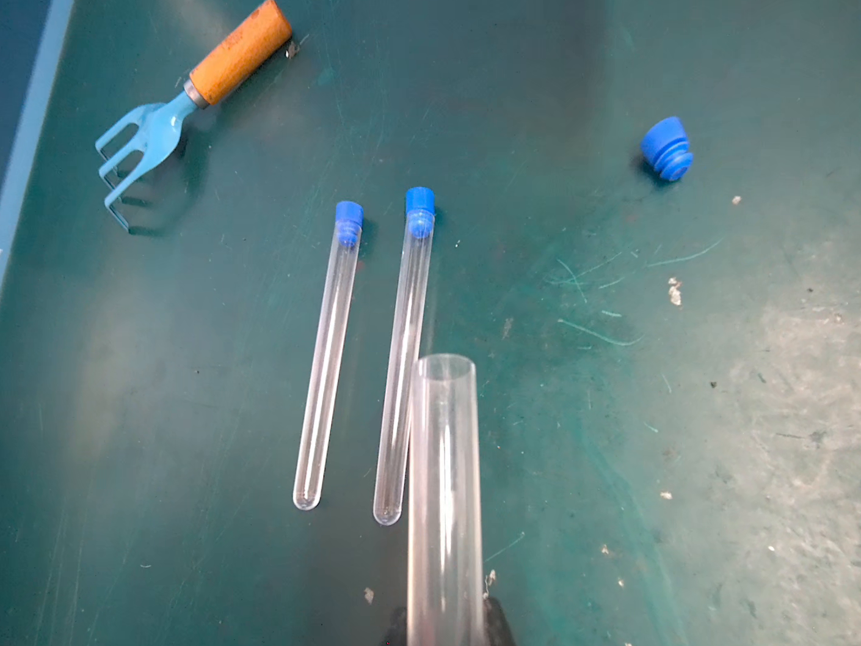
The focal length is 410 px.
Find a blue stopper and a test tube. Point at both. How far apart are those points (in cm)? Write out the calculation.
Blue stopper: pixel (665, 142), depth: about 17.0 cm
Test tube: pixel (348, 213), depth: about 22.7 cm
Offset in the image plane: about 14.4 cm
Depth offset = 22.7 - 17.0 = 5.7 cm
Straight-line distance = sqrt(offset in the image plane^2 + depth offset^2) = sqrt(14.4^2 + 5.7^2) = 15.5 cm
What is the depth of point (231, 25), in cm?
32.1
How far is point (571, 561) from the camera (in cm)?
16.5
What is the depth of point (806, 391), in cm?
14.8
